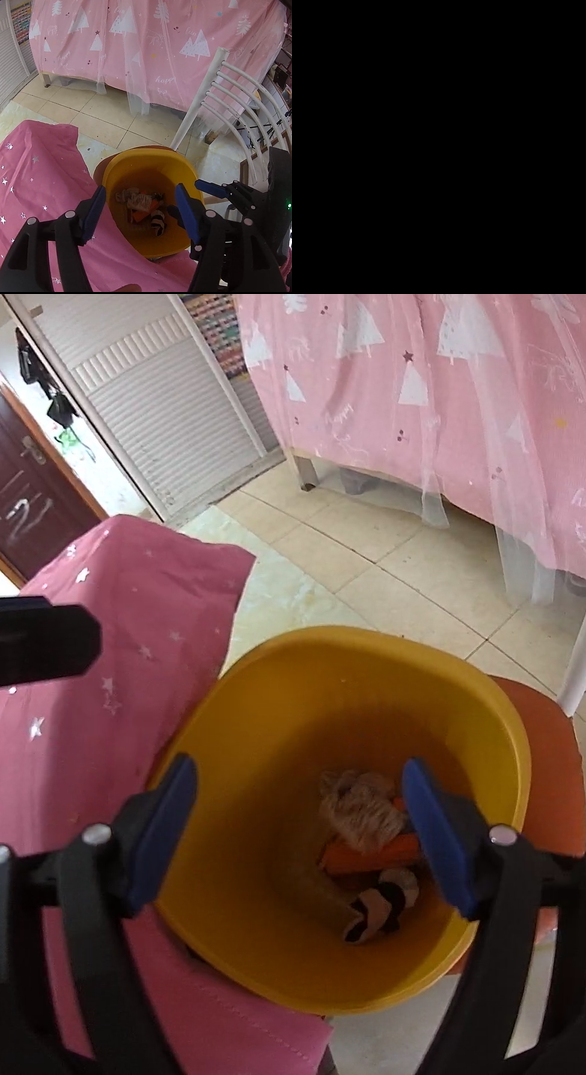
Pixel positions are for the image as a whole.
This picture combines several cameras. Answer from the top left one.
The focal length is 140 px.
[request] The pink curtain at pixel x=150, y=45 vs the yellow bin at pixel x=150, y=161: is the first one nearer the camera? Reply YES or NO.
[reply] NO
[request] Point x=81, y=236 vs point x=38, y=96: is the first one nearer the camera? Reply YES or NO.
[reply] YES
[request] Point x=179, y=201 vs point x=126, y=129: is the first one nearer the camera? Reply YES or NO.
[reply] YES
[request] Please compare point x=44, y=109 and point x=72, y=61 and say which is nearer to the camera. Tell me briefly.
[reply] Between point x=44, y=109 and point x=72, y=61, the one closer to the camera is point x=72, y=61.
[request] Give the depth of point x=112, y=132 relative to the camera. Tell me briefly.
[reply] From where the picture was taken, point x=112, y=132 is about 42.6 inches away.
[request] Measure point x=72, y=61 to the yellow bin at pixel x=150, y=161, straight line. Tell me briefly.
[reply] distance from point x=72, y=61 to the yellow bin at pixel x=150, y=161 is roughly 46.0 inches
